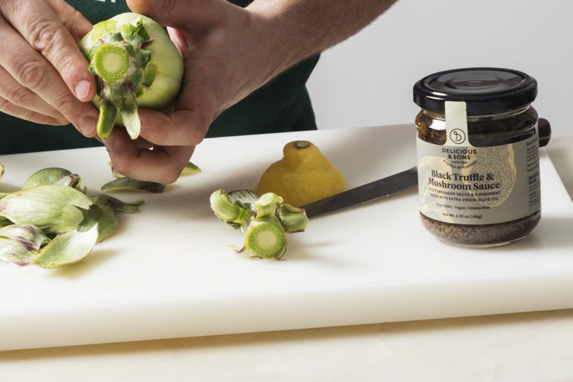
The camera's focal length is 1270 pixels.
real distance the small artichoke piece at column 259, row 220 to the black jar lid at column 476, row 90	5 in.
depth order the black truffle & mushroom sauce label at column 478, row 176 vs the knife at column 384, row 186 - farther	The knife.
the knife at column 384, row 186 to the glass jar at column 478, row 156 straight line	5 in.
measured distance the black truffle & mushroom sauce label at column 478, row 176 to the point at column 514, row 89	2 in.
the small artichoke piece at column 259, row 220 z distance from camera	27 in.
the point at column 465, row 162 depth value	26 in.
